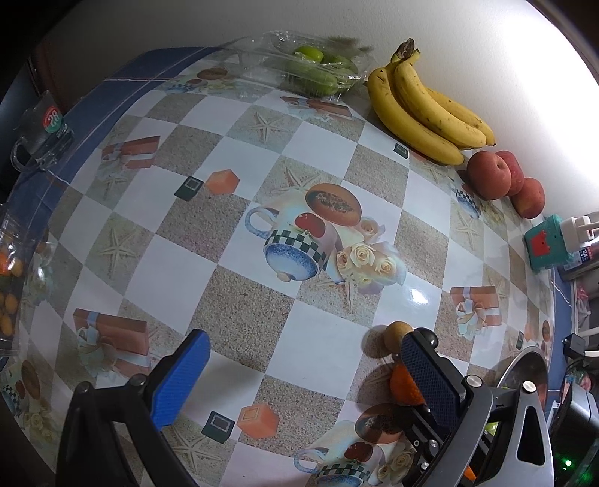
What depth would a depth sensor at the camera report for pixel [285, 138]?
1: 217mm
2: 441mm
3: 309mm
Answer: 1
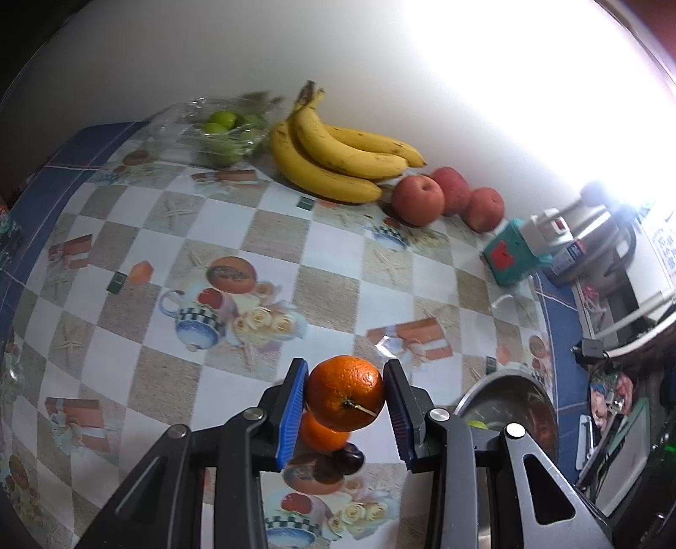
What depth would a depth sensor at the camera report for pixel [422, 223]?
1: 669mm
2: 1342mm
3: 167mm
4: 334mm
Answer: 4
